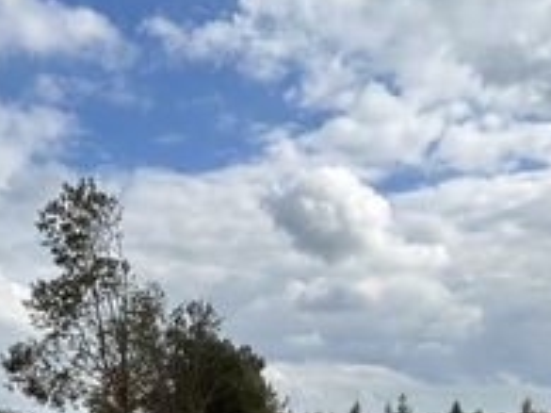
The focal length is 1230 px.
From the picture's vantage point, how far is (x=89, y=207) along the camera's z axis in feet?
102

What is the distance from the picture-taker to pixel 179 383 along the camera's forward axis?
3174 cm

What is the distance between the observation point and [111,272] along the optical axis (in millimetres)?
31015

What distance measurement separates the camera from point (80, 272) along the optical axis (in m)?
30.7

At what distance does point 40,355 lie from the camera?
101 feet

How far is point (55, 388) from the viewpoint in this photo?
30656 millimetres

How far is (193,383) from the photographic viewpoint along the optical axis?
105ft

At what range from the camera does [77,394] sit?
30739 mm
